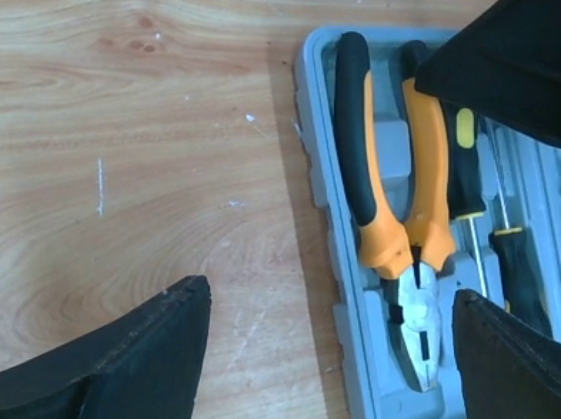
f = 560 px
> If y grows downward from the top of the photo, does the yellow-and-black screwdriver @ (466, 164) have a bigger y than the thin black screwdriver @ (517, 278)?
no
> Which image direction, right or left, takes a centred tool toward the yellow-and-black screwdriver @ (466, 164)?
right
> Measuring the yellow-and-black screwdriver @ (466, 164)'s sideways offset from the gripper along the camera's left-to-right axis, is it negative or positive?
positive
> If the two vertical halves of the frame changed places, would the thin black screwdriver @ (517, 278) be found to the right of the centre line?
no
